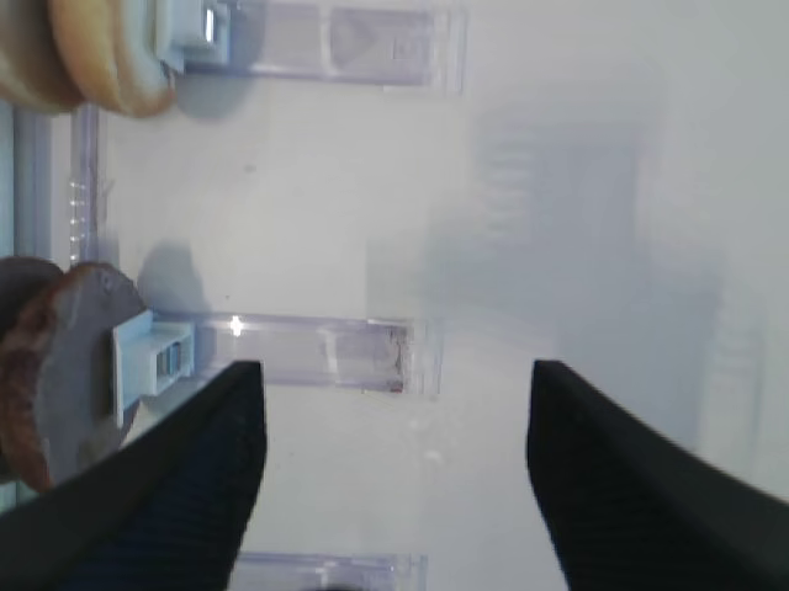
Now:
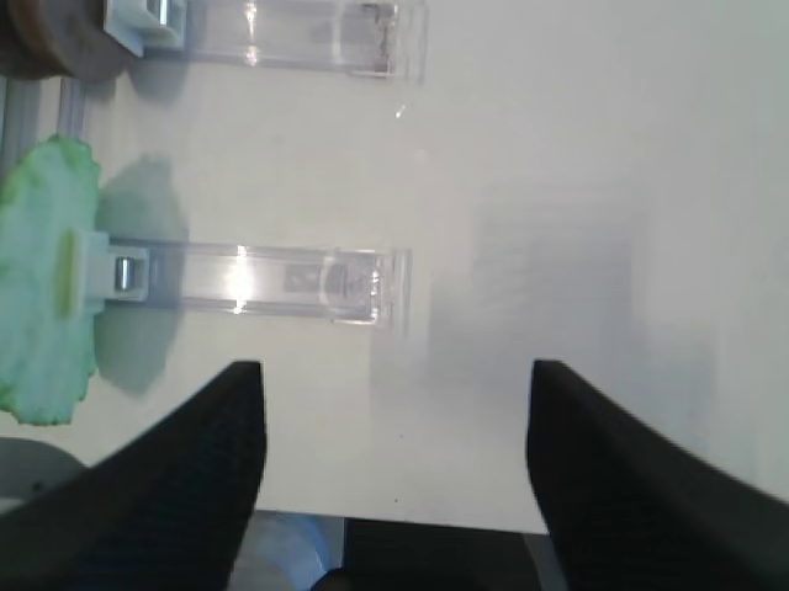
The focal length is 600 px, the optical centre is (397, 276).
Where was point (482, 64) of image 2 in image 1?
[498, 379]
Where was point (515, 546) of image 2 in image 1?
out of view
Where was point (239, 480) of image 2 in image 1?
on the gripper
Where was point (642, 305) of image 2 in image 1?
out of view
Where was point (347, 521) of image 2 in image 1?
out of view
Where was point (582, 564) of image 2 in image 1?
on the gripper
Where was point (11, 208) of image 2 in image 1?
out of view
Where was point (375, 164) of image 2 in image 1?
[390, 476]
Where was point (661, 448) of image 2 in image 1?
on the gripper
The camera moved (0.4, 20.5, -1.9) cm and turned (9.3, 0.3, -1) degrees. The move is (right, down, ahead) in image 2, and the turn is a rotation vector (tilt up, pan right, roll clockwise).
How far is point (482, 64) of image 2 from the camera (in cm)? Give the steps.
Same point in image 1: (498, 379)
Lens distortion: small
Corrected for the turn = (498, 379) rotated by (-9.3, -0.3, 1) degrees = (496, 485)
Parallax in y = 485 - 64 = 421 px
Pixels from centre = 485 - 276 = 209 px
Depth = (focal length * move down - pixels from centre * move ahead) / parallax = (600 * 20.5 - 209 * (-1.9)) / 421 = (12300 - (-397.1)) / 421 = 12697.1 / 421 = 30.2 cm
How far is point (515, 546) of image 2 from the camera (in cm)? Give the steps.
Same point in image 1: out of view, so can't triangulate
Estimated depth ~ 30.1 cm
